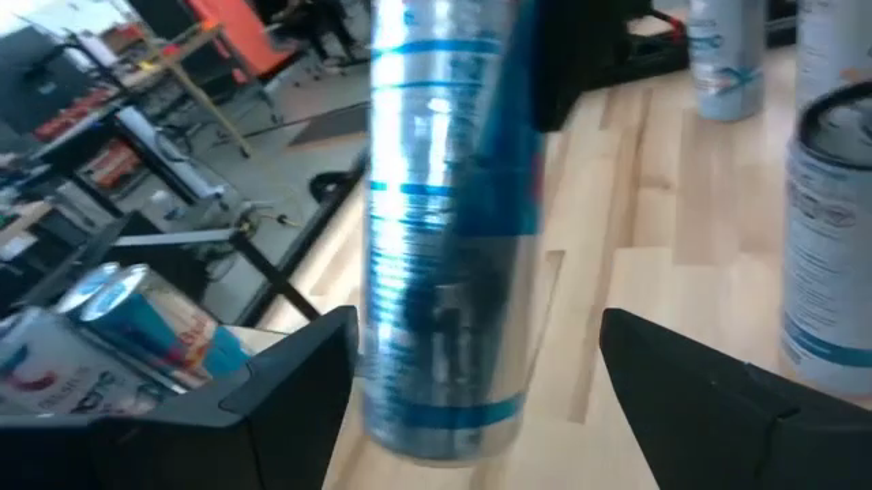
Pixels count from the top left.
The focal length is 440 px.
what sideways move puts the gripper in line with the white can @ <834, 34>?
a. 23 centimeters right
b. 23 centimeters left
a
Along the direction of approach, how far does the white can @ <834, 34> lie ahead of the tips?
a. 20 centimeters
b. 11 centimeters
a
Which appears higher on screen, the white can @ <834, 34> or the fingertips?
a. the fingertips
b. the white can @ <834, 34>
b
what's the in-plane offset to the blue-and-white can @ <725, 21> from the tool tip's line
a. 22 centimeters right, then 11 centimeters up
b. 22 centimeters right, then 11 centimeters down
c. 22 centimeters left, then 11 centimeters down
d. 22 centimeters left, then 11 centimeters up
a
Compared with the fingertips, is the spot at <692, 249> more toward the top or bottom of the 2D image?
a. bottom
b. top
b
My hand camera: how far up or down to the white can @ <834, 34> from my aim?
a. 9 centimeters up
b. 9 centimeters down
a
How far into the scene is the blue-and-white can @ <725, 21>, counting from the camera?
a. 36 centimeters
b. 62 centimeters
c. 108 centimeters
a
